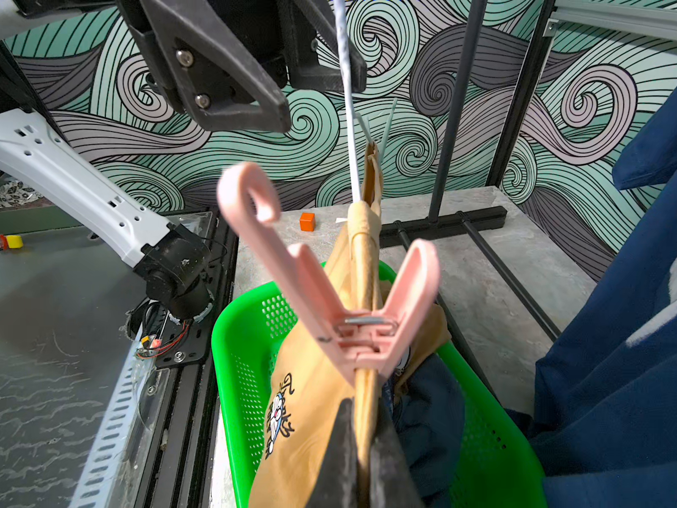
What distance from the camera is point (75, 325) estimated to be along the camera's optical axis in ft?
1.676

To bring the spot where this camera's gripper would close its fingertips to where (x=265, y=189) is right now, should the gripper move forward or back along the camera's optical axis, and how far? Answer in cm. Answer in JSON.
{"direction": "back", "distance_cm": 3.6}

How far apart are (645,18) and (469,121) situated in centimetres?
32.4

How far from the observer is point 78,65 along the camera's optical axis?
540mm

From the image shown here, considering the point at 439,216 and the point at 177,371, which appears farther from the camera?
the point at 439,216

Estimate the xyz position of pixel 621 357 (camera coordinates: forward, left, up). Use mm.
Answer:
(232, -249, -85)

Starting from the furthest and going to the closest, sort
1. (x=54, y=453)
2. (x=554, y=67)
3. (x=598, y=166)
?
(x=554, y=67) > (x=598, y=166) > (x=54, y=453)

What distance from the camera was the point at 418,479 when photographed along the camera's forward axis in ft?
0.944

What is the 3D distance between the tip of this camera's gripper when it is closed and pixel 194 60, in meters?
0.174

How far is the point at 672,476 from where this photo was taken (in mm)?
86

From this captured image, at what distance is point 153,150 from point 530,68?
866 mm

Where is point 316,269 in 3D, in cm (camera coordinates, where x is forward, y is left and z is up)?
(7.4, 0.5, -0.4)

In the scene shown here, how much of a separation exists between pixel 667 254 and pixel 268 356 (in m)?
0.507

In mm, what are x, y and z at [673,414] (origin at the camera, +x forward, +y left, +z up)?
(147, -190, -85)

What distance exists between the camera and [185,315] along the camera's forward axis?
484mm

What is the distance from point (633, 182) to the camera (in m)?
0.315

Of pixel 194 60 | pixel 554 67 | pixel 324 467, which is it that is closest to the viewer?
pixel 324 467

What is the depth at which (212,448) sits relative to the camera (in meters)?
0.380

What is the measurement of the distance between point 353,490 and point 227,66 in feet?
0.535

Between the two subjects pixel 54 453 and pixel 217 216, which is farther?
pixel 217 216

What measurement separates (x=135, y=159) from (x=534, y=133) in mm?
935

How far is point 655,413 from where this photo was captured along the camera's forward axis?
0.156 m

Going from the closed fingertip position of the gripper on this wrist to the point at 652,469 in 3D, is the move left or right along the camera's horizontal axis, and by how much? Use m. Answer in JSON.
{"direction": "right", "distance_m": 0.103}

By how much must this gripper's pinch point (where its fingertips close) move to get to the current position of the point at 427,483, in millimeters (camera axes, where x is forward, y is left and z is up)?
(192, -84, -169)

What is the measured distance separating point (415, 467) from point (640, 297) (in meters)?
0.307

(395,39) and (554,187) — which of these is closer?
(395,39)

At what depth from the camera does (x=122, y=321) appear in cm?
51.3
